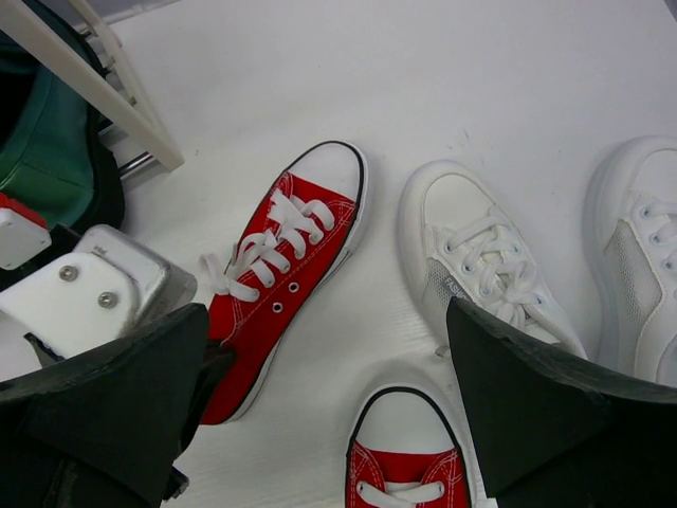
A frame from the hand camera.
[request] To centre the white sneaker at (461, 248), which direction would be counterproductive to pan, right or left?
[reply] left
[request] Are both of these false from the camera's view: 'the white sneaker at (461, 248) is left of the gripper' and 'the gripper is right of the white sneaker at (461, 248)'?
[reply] yes
